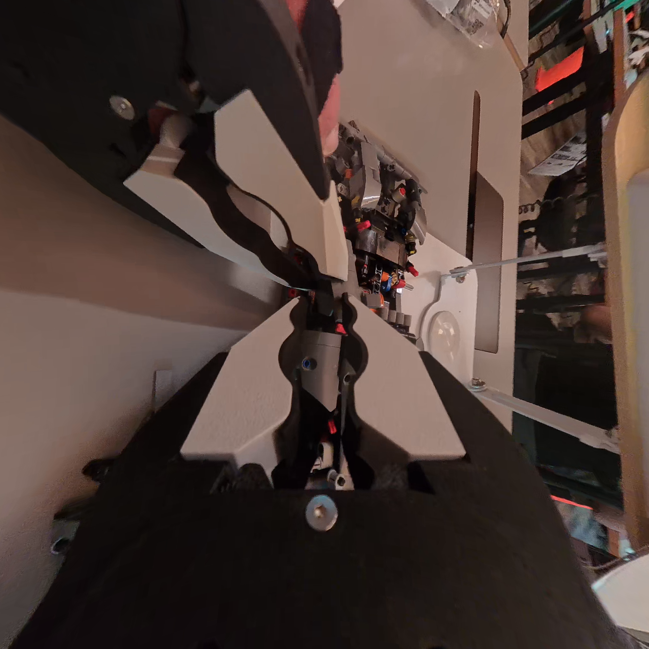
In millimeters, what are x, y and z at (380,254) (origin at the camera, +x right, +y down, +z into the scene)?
(41, -52, 200)

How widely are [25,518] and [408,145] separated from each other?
397 mm

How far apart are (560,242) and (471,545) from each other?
210.9 centimetres

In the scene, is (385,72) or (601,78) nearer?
(385,72)

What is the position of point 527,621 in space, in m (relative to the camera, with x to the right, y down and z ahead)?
(0.029, 0.042, 0.038)

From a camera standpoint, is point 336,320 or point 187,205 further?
point 336,320

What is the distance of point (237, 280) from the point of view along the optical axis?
0.179 m

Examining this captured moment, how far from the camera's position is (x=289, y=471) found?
0.156 meters

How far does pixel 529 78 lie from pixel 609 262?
3.469 metres

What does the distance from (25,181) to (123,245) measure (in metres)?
0.042

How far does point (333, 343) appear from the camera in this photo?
0.163 meters

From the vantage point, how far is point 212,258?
170 millimetres

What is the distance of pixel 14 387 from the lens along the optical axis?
11.8 cm

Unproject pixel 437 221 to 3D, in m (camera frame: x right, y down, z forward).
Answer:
(0.135, -0.123, 0.325)

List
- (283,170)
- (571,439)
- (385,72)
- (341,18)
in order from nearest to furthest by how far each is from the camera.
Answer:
(283,170)
(341,18)
(385,72)
(571,439)

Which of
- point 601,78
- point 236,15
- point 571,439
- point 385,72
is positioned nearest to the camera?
point 236,15

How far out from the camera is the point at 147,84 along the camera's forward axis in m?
0.071

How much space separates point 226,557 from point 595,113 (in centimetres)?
222.0

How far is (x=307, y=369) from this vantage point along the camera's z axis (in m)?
0.161

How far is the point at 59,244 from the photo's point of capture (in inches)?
5.06

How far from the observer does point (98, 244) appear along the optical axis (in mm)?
137

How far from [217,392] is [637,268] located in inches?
9.12

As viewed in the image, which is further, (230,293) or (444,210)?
(444,210)
